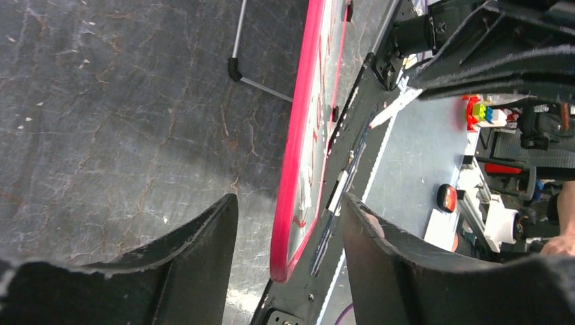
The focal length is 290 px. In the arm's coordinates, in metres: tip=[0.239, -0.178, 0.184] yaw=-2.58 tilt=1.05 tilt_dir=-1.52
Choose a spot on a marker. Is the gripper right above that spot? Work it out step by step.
Marker: pixel (412, 93)
Where the gripper would land: (172, 180)
Offset right in the image ≈ 0.162 m
Offset up in the image ≈ 0.079 m
Image right, in the arm's axes = (cos(yaw), sin(yaw)) = (cos(-2.58), sin(-2.58)) = (-0.846, -0.533)
Image up, in the arm's axes = (-sin(yaw), cos(yaw)) = (0.533, -0.846)
Move = offset right × image right + offset up × image up = 0.162 × (-0.846, -0.533) + 0.079 × (0.533, -0.846) = (-0.095, -0.153) m
New position = tip + move = (0.239, -0.178) + (-0.095, -0.153) = (0.144, -0.331) m
Length of the move = √((-0.095)² + (-0.153)²) = 0.180 m
Lined up (within 0.02 m)? 0.180 ≥ 0.02, so no
